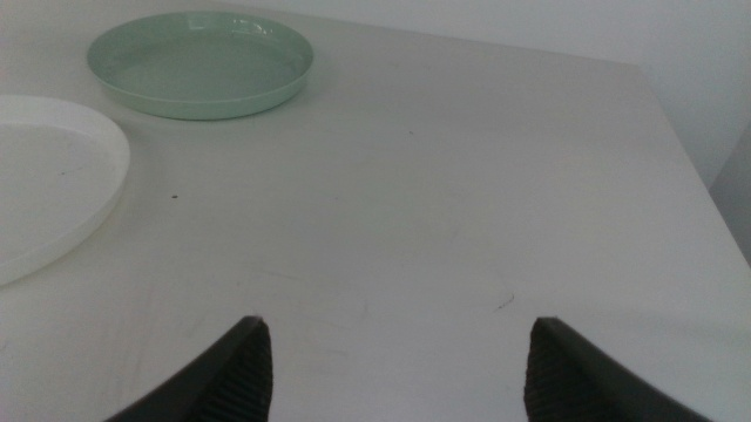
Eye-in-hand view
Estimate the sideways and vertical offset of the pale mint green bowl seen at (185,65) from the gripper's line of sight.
left 17.8 centimetres / up 2.7 centimetres
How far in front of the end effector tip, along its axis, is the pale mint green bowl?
39.1 centimetres
